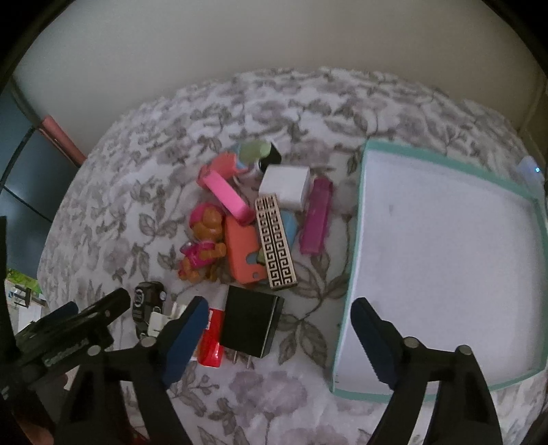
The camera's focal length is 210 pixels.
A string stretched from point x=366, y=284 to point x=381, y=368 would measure 0.10 metres.
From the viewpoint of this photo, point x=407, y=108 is 0.24 metres away.
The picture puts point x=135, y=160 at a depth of 0.33 metres.
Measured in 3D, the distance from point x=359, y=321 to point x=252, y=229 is 0.12 metres.
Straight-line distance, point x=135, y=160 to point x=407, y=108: 0.51 metres.
